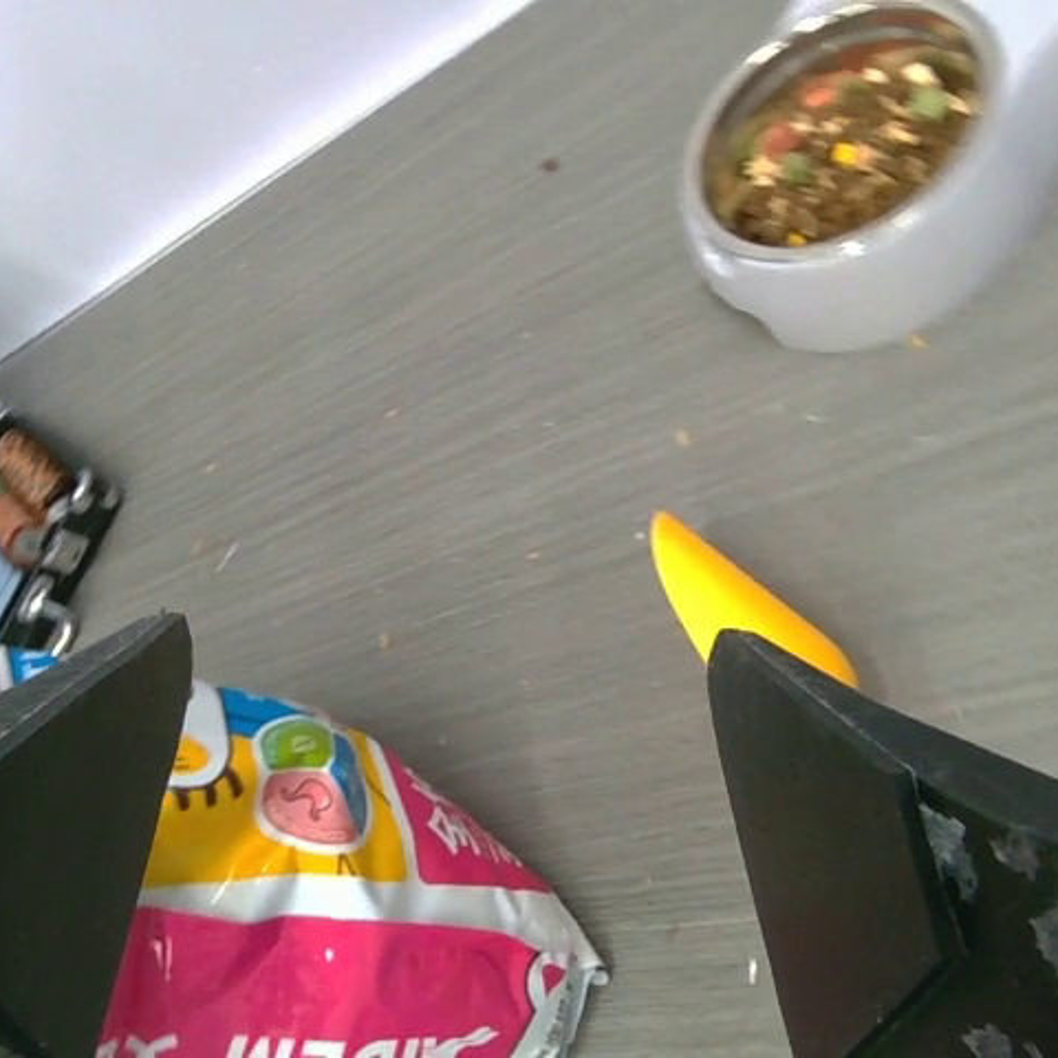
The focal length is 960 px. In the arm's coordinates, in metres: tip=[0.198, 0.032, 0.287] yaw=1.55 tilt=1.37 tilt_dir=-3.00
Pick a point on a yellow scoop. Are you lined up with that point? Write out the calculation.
Yellow scoop: pixel (717, 596)
Spot straight below the gripper: (902, 835)
Offset right in the picture: about -0.038 m
Offset up in the picture: about 0.084 m
Picture right, in the arm's axes = (cos(yaw), sin(yaw)) = (cos(1.55), sin(1.55)) = (0.021, 1.000)
Picture up, in the arm's axes = (-sin(yaw), cos(yaw)) = (-1.000, 0.021)
Move = offset right * picture right + offset up * picture up = -0.038 * (0.021, 1.000) + 0.084 * (-1.000, 0.021) = (-0.085, -0.036) m
New position = tip + move = (0.198, 0.032) + (-0.085, -0.036) = (0.113, -0.004) m
Distance to move = sqrt((-0.085)^2 + (-0.036)^2) = 0.092 m
Lined up (within 0.02 m)? 0.092 >= 0.02, so no
